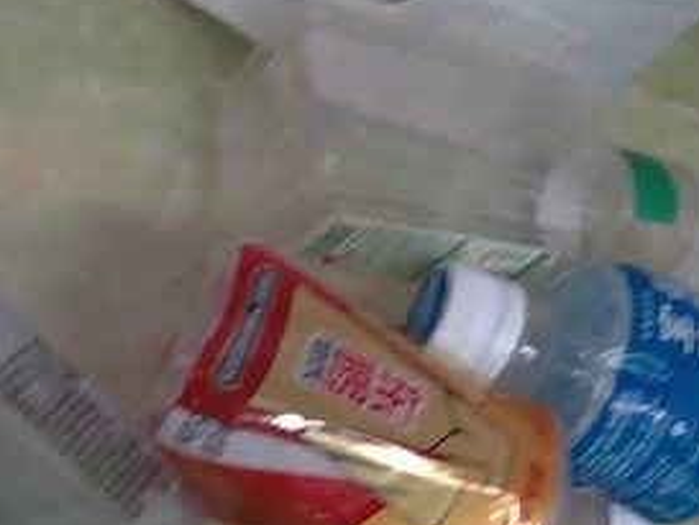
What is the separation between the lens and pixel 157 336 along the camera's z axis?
27.2cm

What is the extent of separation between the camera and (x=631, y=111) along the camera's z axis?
0.406 meters

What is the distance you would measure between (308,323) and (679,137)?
9.24 inches

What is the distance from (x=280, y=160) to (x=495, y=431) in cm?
8.9

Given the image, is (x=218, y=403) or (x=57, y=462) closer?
(x=57, y=462)

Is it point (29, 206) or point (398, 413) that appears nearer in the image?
point (398, 413)

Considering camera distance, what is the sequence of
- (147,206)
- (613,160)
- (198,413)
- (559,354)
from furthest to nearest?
(613,160), (147,206), (559,354), (198,413)

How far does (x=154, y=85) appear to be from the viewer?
0.313 metres

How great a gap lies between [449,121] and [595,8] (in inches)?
2.26

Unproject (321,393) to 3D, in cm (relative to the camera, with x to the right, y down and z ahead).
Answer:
(-0.6, 2.8, 21.9)

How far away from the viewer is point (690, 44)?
0.440 m

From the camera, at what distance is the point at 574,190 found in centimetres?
29.9

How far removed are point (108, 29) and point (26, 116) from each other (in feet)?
0.147

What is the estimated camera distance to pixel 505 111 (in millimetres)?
292

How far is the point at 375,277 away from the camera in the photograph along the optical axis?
280 millimetres

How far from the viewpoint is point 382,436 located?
8.69 inches

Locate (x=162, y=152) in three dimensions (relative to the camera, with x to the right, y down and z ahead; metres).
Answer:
(-0.056, -0.033, 0.302)

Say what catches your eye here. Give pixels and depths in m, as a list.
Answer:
- red-gold bottle [382, 434]: 0.221 m
- blue-labelled bottle [690, 398]: 0.264 m
